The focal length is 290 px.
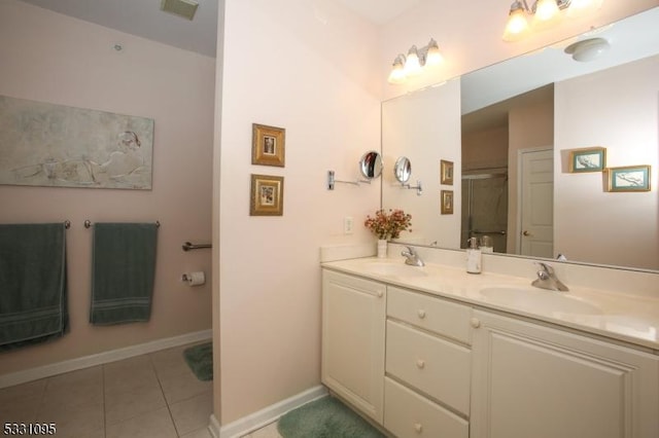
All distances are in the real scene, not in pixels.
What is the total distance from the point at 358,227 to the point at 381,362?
0.90 meters

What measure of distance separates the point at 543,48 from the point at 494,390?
1556 millimetres

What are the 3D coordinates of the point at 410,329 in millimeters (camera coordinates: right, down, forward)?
(367, 502, 1316)

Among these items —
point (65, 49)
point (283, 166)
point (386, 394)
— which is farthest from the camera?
point (65, 49)

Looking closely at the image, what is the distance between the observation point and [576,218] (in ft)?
4.42

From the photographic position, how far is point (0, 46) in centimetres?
186

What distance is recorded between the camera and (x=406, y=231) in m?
2.05

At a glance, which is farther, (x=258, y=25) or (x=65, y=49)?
(x=65, y=49)

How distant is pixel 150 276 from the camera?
237cm

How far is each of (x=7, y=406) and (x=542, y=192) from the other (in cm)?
319

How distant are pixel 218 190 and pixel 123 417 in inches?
55.2

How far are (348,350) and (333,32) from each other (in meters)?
2.00

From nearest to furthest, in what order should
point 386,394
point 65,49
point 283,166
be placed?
point 386,394 < point 283,166 < point 65,49

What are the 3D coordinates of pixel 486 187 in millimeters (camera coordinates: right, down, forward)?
(910, -182, 1681)

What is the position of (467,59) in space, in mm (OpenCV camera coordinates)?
(807, -933, 1690)

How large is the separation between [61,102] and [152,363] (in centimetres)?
202

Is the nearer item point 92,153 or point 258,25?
point 258,25

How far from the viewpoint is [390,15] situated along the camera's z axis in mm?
2066

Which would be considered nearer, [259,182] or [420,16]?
[259,182]

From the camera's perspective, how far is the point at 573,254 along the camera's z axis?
4.35 feet

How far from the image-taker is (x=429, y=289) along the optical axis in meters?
1.24

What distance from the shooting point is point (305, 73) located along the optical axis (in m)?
1.77

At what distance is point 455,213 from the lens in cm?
183
